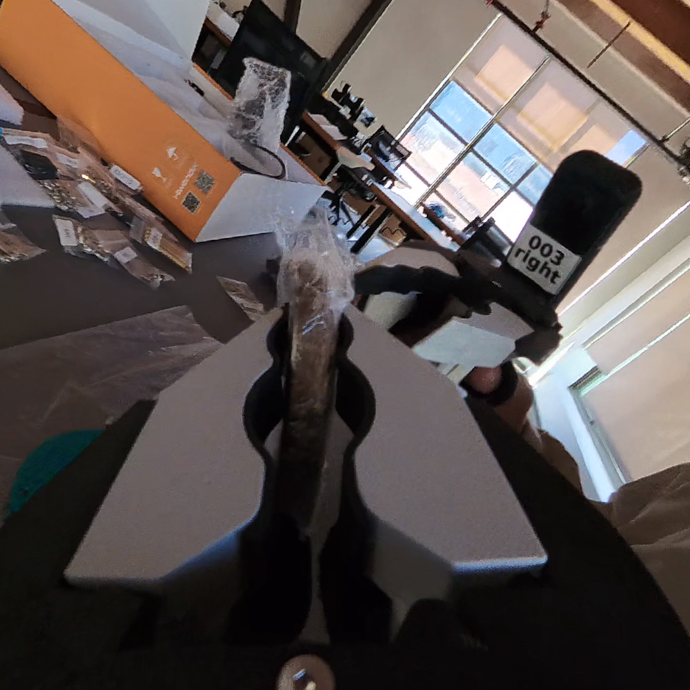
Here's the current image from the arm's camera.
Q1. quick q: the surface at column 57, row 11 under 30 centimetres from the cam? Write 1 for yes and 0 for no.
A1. 0

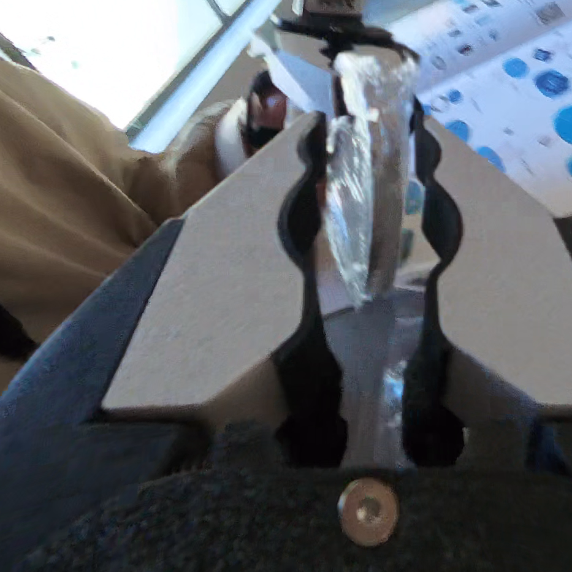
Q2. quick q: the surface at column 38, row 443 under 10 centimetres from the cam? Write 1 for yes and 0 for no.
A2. 1

